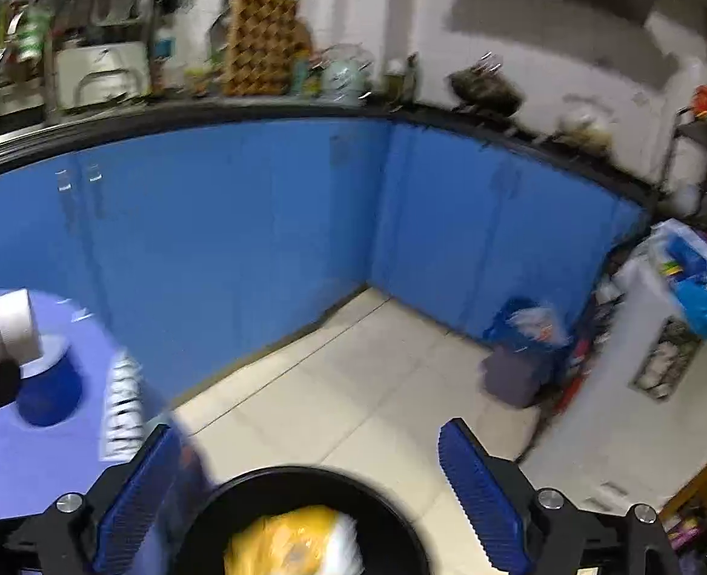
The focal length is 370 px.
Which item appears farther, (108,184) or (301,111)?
(301,111)

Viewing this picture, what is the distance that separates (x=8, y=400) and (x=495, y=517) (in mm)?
162

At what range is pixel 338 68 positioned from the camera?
1355 mm

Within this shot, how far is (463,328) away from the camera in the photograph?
1.410 metres

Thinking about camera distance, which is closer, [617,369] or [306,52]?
[617,369]

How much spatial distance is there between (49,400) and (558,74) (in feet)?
6.136

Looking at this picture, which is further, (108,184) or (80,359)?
(108,184)

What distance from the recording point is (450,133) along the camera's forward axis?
1.169 m

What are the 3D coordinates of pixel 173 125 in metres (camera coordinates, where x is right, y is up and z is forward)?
(-0.345, 0.332, 0.629)

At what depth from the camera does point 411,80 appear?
1559mm

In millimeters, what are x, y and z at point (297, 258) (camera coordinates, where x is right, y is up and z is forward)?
(-172, 91, 1135)

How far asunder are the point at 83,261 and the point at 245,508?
55.8cm

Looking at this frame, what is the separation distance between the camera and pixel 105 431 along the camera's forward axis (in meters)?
0.225

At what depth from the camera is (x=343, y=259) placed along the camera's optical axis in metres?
1.370

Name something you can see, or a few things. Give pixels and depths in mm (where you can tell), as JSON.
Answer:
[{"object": "blue tub", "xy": [49, 379], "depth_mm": 206}, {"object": "yellow snack bag", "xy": [289, 558]}]

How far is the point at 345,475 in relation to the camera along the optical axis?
12.13 inches

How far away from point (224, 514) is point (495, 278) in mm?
1183

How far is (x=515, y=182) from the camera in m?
1.099
